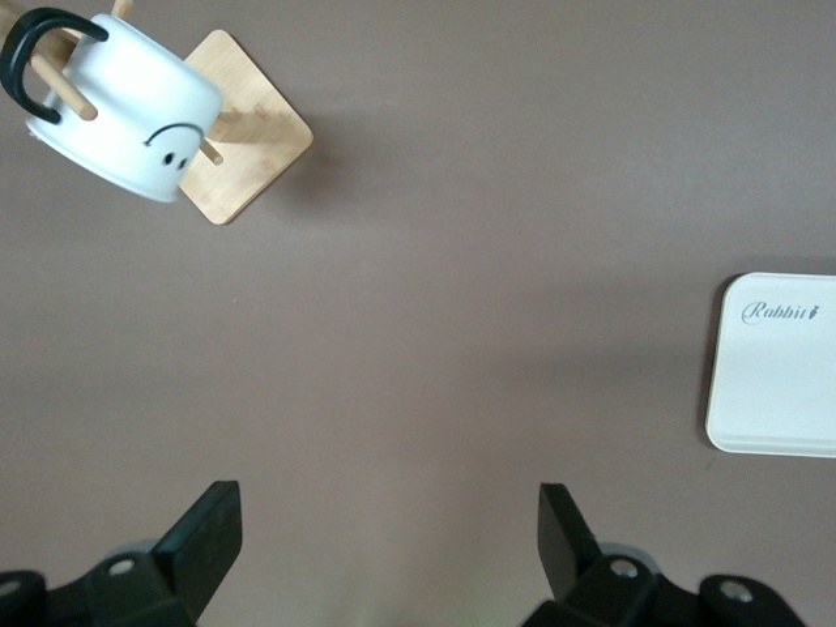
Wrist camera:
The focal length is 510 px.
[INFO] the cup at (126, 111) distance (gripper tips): 29.2 cm.
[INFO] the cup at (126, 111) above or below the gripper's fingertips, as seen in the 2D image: Above.
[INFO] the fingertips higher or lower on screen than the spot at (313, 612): Higher.
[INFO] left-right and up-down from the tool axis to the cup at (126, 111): 17.1 cm left, then 17.6 cm up.
